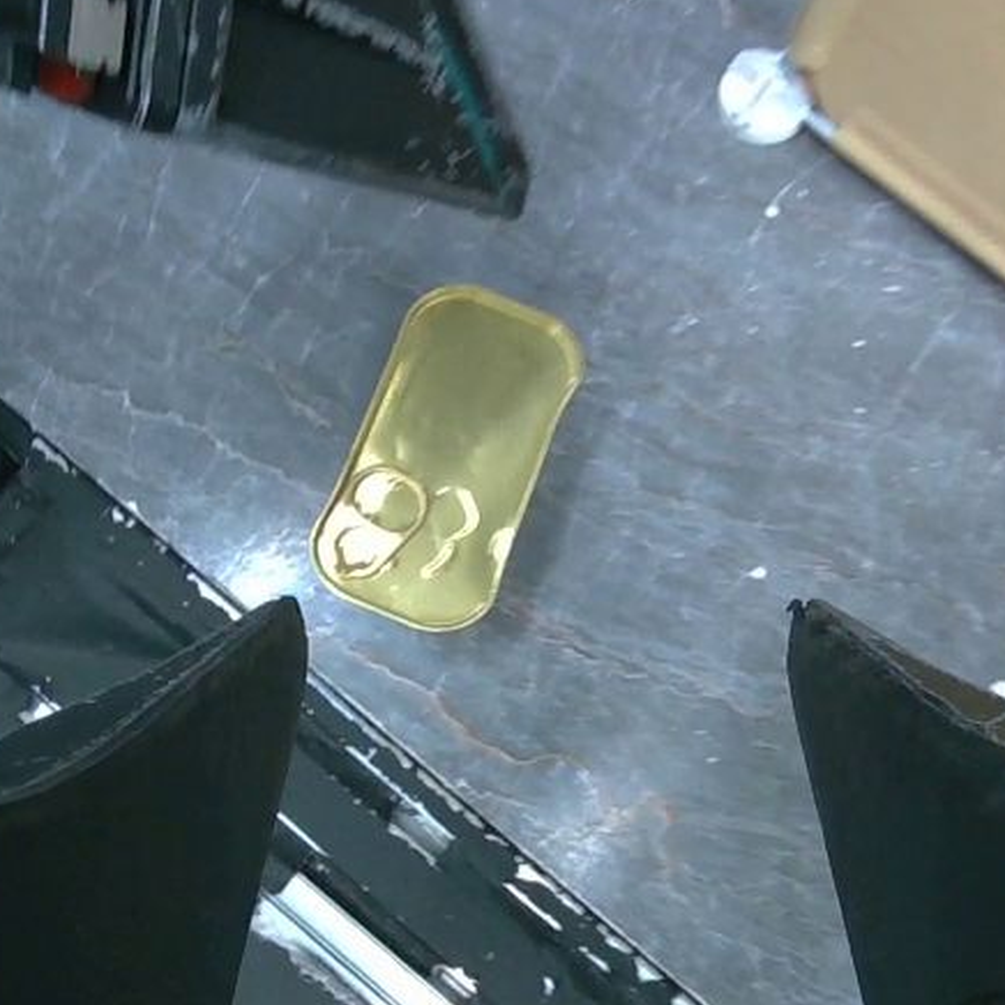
Query: I'm about to grab the rectangular tin. How wide is it (cm)?
Result: 5.3
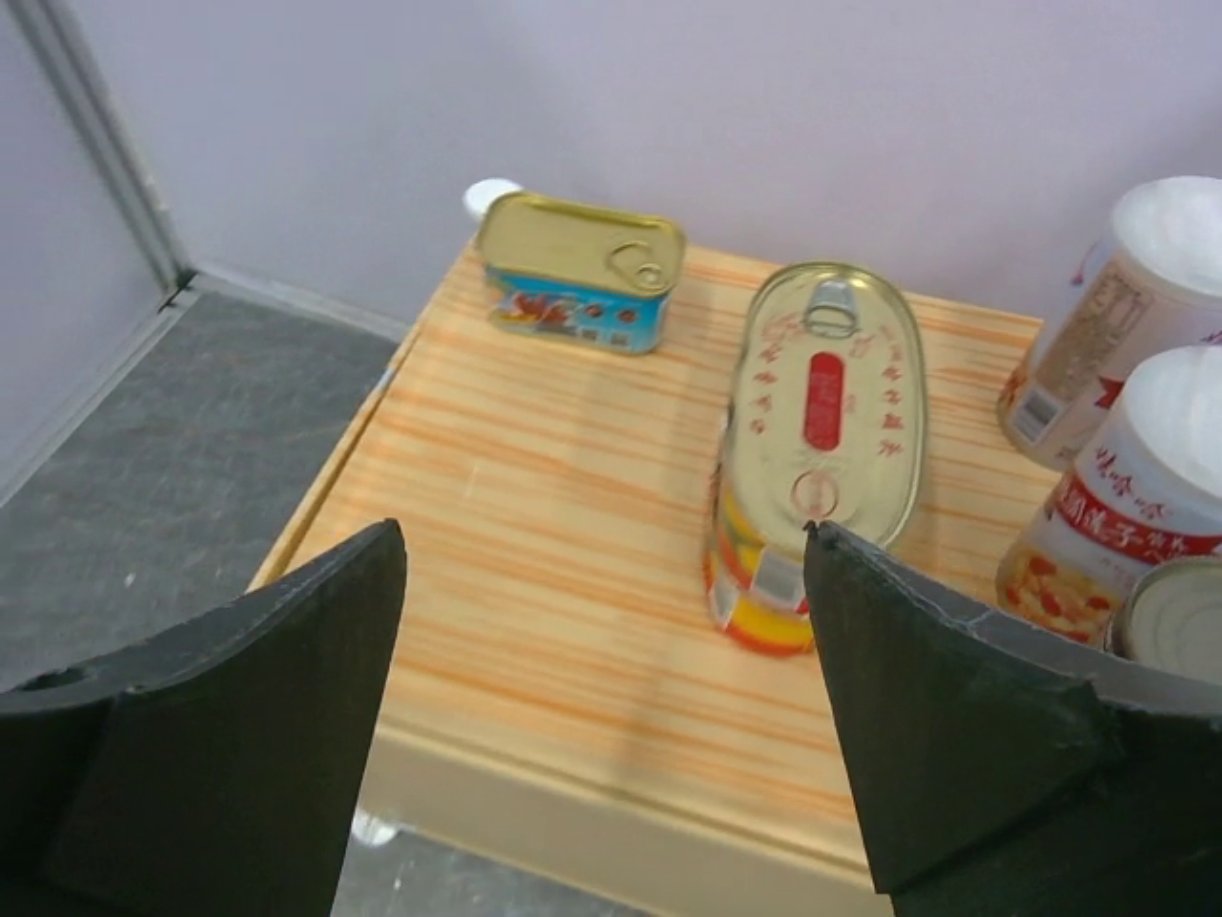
Query: I'm about to grab the tin at (x=587, y=276). How wide is it (cm)?
Result: 9.3
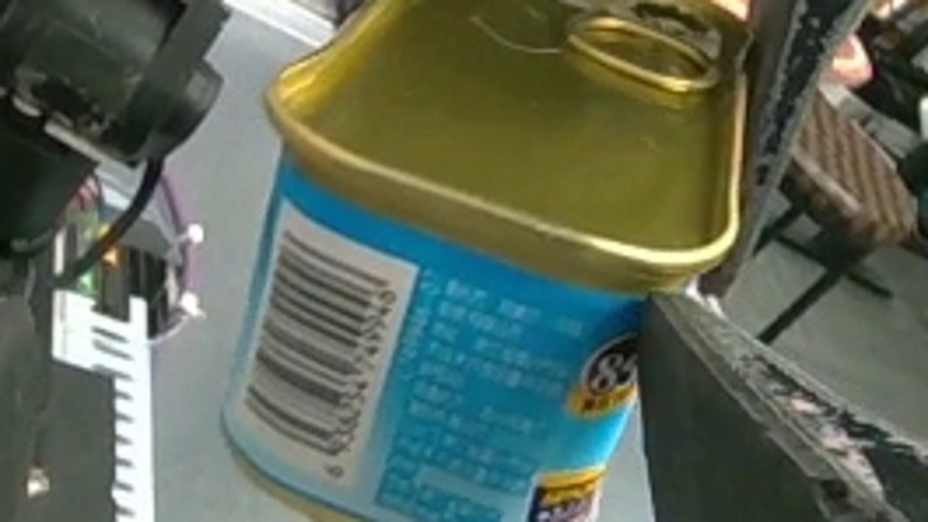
Query: I'm about to grab the blue label. How wide is it (cm)?
Result: 4.5
